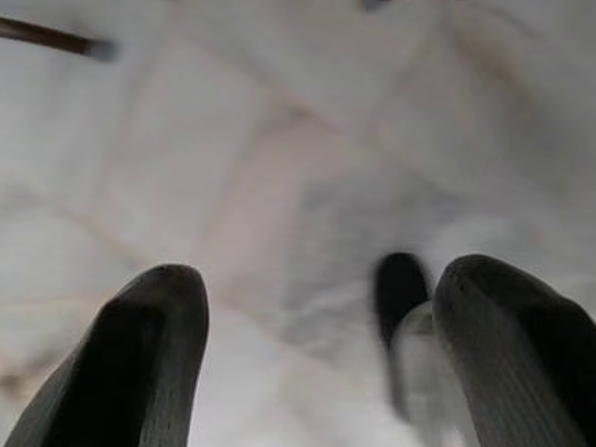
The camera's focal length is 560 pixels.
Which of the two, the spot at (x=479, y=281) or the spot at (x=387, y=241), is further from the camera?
the spot at (x=387, y=241)
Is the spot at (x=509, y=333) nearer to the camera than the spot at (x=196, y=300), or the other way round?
the spot at (x=509, y=333)
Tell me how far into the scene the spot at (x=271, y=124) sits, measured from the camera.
66.9 cm
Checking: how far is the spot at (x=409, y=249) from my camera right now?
64.7 cm
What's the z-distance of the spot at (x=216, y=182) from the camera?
66.7 cm
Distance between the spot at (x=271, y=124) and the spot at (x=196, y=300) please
58.9 cm
